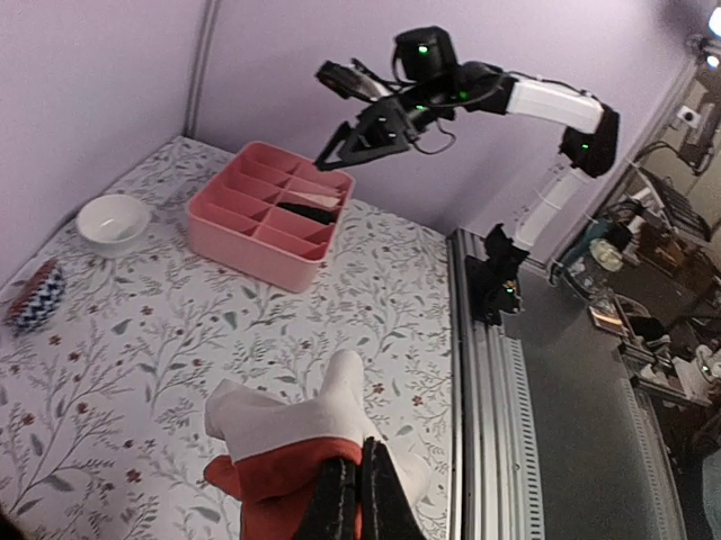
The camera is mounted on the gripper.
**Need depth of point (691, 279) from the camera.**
The depth is 138.6 inches.

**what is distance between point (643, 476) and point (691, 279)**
I'd say 182.9 inches.

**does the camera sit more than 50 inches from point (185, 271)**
no

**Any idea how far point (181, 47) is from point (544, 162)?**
I get 34.0 inches.

